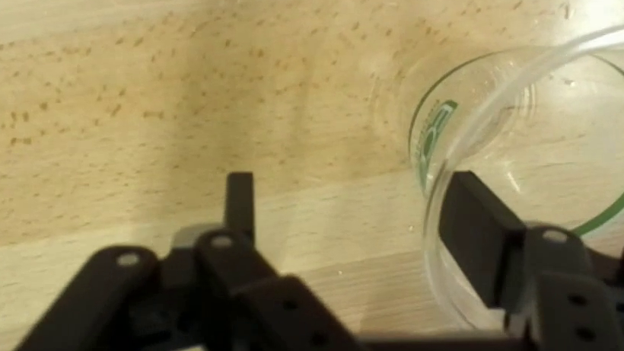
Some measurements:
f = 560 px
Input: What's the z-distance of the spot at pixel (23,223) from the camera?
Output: It's roughly 23.4 centimetres from the lens.
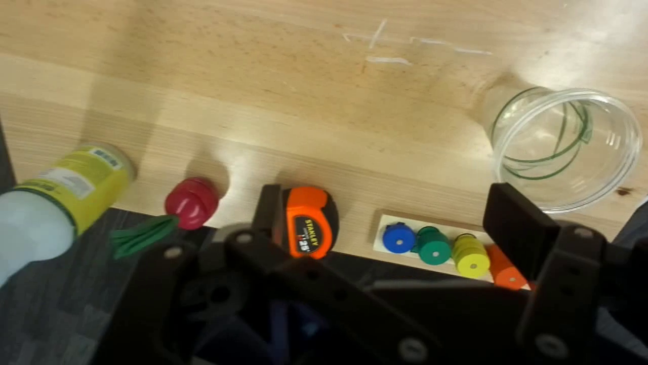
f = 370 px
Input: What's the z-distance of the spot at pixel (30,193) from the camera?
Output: It's roughly 31.3 centimetres from the lens.
